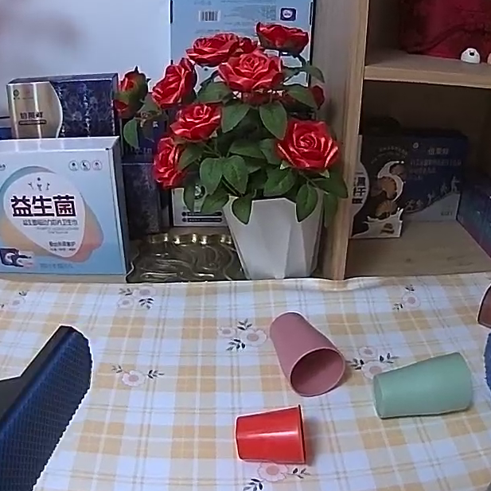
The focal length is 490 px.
> The pink cup near (312, 363) — how wide is it in reality? A rough figure will do.
63 mm, roughly.
> Give me the direct distance from the green cup near (436, 385) to the red cup near (268, 435). A rough figure will do.
About 197 mm apart.
> Which is further into the scene, the red cup near (268, 435) or the pink cup near (312, 363)?
Farther: the pink cup
